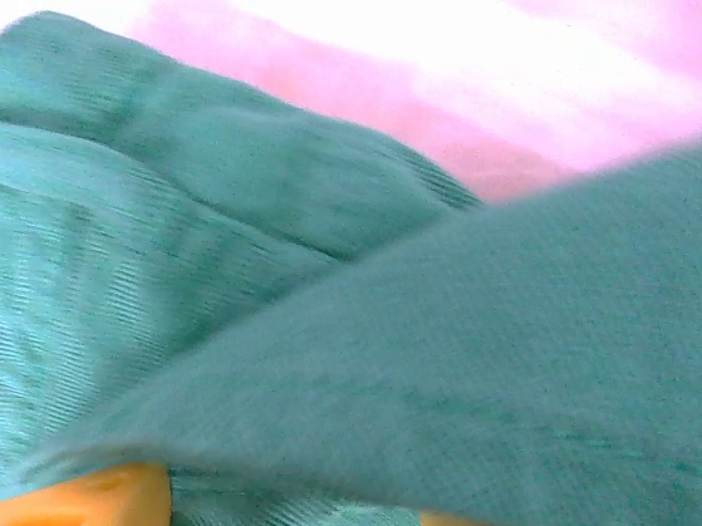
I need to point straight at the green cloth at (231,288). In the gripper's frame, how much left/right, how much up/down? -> left: 0.5in, up: 1.3in
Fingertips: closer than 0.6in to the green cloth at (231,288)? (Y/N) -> N
